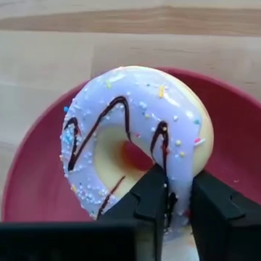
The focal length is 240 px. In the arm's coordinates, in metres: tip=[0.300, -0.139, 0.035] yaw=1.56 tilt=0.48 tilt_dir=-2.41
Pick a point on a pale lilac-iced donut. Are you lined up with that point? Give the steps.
Pale lilac-iced donut: pixel (129, 138)
Going straight down, the gripper lands at: (176, 171)
Offset right in the image: about -0.016 m
Offset up in the image: about 0.016 m
Image right, in the arm's axes = (cos(yaw), sin(yaw)) = (cos(1.56), sin(1.56)) = (0.011, 1.000)
Image up, in the arm's axes = (-sin(yaw), cos(yaw)) = (-1.000, 0.011)
Move = offset right * image right + offset up * image up = -0.016 * (0.011, 1.000) + 0.016 * (-1.000, 0.011) = (-0.016, -0.016) m
Goal = tip + move = (0.300, -0.139) + (-0.016, -0.016) = (0.284, -0.155) m
Distance to move = sqrt((-0.016)^2 + (-0.016)^2) = 0.023 m
Lined up (within 0.02 m)? 0.023 >= 0.02, so no
